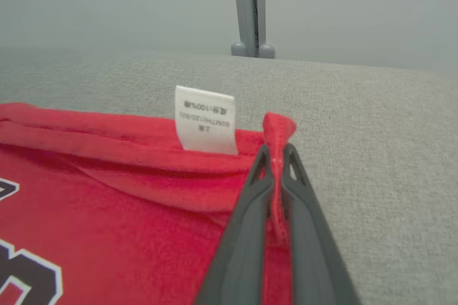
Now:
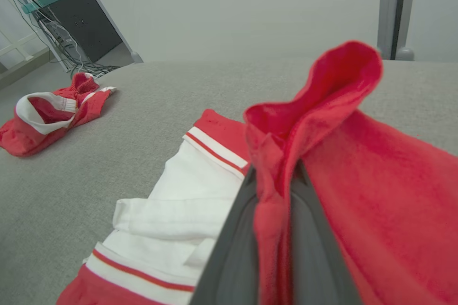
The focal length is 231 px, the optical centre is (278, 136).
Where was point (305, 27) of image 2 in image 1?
[164, 15]
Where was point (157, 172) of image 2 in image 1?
out of view
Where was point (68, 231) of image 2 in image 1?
out of view
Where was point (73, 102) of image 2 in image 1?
out of view
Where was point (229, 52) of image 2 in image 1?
[79, 38]
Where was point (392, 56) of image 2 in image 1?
[258, 52]
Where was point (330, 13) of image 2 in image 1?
[188, 2]
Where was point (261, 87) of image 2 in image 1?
[53, 82]
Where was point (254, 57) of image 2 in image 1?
[111, 44]
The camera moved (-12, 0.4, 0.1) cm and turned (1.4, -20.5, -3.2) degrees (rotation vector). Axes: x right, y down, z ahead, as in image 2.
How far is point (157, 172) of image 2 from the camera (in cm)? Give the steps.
In image 1: out of view, so can't triangulate
Depth by eye: about 23.6 cm
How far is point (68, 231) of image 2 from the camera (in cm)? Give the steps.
In image 1: out of view, so can't triangulate
Depth by eye: about 21.2 cm
